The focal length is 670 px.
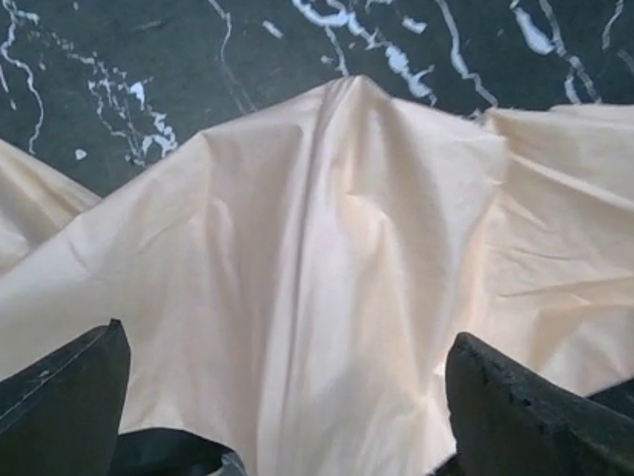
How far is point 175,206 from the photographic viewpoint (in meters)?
0.206

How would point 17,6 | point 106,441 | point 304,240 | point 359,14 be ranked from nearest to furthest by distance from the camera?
1. point 106,441
2. point 304,240
3. point 17,6
4. point 359,14

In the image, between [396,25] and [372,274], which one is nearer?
[372,274]

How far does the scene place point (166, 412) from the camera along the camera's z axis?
230 mm

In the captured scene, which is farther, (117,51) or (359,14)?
(359,14)

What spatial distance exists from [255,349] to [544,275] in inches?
3.64

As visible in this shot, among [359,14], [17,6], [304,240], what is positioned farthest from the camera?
[359,14]

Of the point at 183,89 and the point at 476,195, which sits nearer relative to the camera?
the point at 476,195

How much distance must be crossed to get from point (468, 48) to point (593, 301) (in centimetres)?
16.8

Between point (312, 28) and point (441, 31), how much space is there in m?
0.064

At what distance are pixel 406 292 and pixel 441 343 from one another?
0.023 metres

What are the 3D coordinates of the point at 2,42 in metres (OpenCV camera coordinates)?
(-0.132, -0.082, 0.274)

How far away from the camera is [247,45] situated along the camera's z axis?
0.301m

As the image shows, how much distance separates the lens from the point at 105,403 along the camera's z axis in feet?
0.413

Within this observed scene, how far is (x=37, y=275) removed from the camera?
0.200 meters

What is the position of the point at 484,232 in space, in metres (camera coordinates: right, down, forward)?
(0.051, -0.002, 0.207)

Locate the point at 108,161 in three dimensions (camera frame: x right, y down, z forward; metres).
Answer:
(-0.090, -0.033, 0.283)

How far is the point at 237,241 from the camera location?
20.5cm

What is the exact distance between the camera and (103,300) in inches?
8.19

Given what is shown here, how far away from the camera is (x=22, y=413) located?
3.50 inches

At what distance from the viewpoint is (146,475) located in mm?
278

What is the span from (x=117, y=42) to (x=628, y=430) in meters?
0.260

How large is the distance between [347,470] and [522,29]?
24.4 cm
